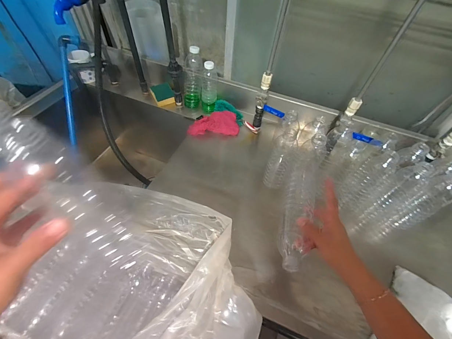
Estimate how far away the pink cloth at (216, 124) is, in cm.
77.1
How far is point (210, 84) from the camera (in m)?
0.768
